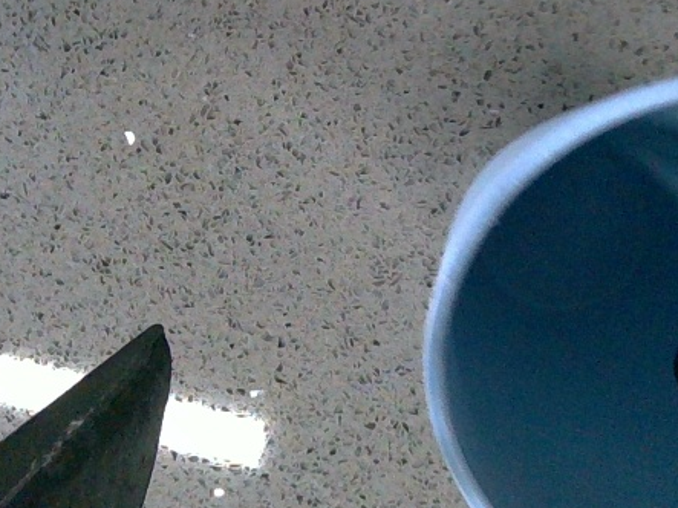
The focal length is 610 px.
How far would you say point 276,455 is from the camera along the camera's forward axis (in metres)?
0.210

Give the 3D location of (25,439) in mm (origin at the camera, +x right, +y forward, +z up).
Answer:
(-37, 74, -22)

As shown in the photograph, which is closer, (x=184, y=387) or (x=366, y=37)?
(x=366, y=37)

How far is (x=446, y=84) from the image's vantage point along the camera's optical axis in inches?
7.27

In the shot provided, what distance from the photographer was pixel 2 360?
0.222 meters

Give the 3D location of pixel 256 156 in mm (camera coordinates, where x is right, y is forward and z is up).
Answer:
(-27, 197, 31)

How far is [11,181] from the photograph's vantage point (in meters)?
0.212

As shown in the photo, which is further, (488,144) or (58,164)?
(58,164)

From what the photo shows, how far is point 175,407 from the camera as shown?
0.701 feet

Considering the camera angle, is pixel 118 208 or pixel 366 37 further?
pixel 118 208

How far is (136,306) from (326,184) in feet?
0.255

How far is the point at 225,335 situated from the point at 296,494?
5.9 centimetres

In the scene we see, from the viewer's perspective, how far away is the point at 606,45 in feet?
0.576

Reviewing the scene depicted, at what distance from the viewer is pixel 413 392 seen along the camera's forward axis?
0.652 ft

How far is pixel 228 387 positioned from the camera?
20.9cm

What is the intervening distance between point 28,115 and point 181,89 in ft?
0.183

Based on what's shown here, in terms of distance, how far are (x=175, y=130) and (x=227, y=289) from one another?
5.5 cm

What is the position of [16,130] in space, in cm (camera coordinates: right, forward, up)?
(-11.0, 20.9, 4.2)

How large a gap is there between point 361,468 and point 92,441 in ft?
0.464

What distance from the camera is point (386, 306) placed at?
0.645ft

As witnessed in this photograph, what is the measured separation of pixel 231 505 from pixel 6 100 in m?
0.159
